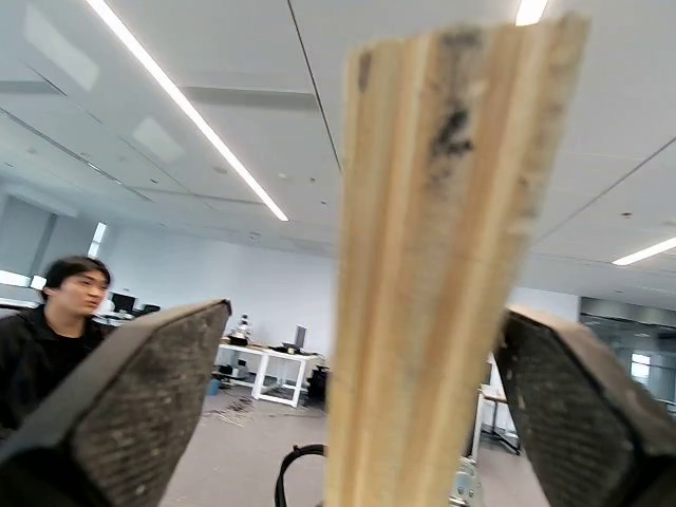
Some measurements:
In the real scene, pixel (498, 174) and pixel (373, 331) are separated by 0.044 meters, point to point.
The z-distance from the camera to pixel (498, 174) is 0.064 meters.
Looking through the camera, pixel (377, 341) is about 0.079 meters away.
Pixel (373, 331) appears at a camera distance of 0.079 meters.
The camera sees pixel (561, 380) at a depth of 0.061 meters.
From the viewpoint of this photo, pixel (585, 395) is 0.056 meters away.
